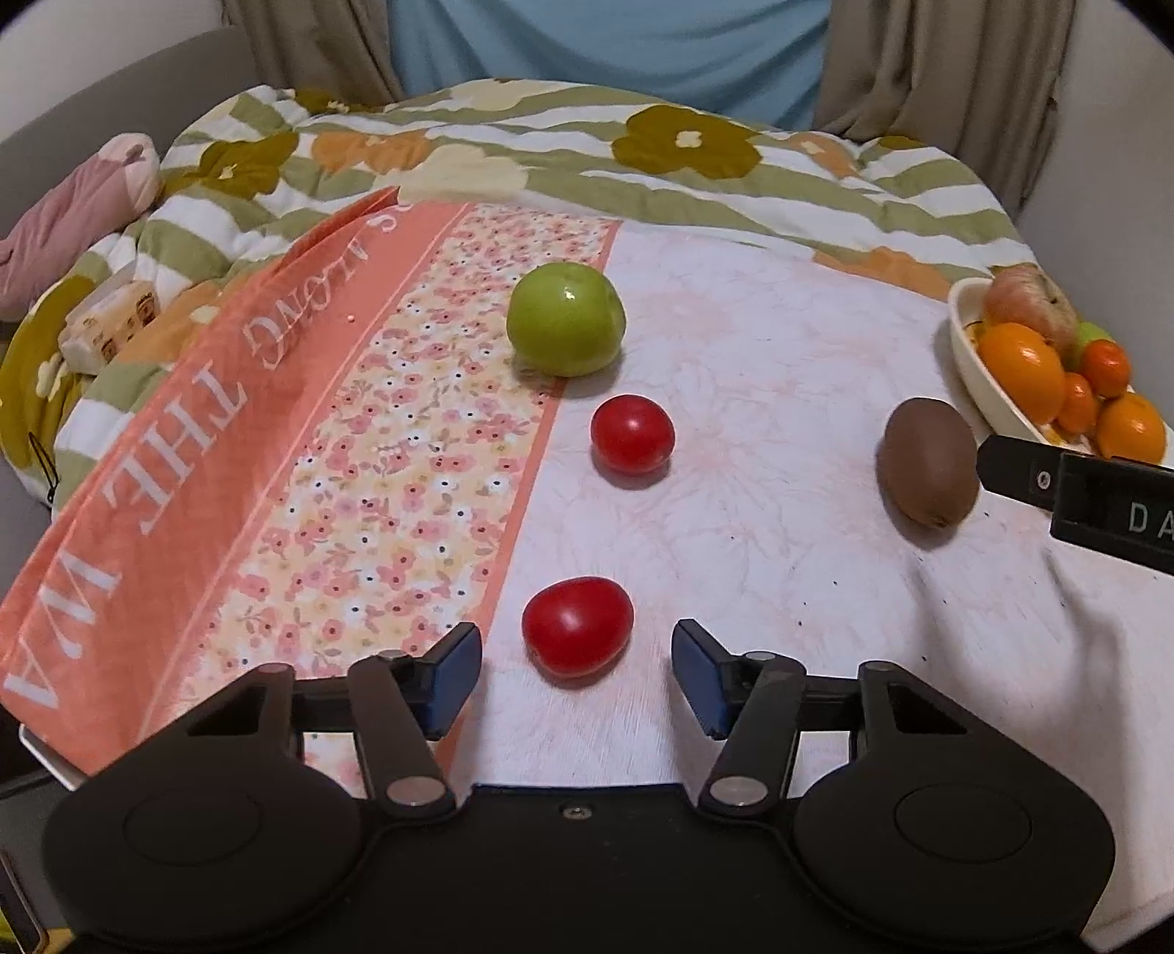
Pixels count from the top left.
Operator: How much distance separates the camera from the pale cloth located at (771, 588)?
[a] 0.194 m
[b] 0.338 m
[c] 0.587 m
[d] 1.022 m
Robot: [a]
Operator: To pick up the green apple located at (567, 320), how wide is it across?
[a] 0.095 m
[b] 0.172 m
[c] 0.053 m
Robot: [c]
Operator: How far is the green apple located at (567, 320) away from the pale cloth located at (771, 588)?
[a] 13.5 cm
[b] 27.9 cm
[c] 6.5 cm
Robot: [a]
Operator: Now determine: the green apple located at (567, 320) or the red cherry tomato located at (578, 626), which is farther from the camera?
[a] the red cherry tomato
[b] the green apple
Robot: [b]
